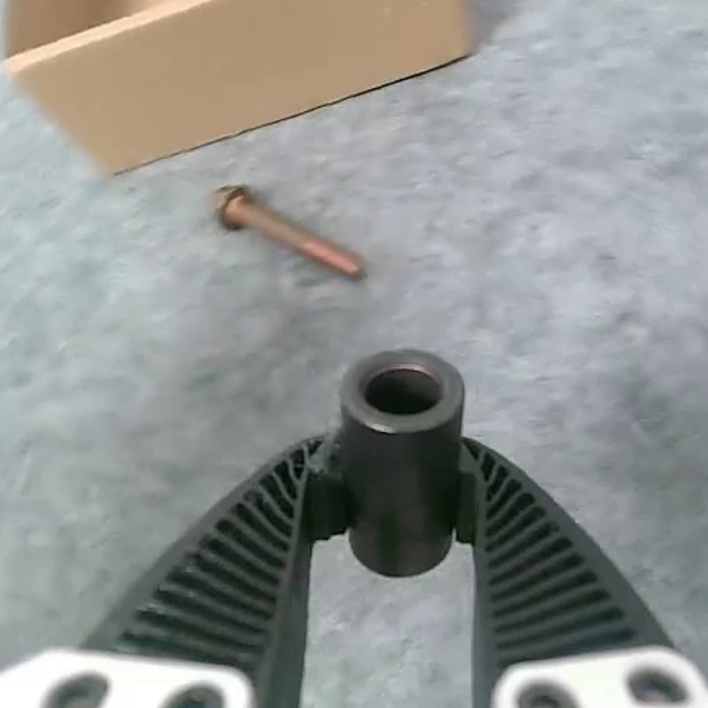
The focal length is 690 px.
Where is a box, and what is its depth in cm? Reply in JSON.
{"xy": [244, 60], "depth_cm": 29.5}
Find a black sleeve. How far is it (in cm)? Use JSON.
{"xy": [400, 454], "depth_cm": 9.9}
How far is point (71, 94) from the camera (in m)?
0.291
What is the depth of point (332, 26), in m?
0.289
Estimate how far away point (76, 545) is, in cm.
25.2
